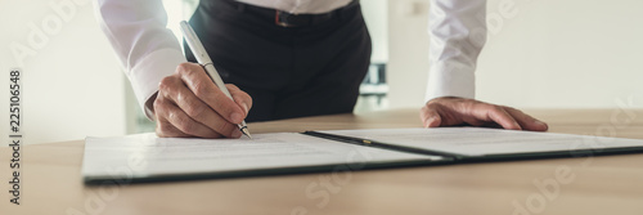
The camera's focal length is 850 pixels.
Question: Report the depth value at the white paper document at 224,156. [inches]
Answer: 24.9 in

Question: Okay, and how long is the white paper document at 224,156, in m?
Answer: 0.270 m

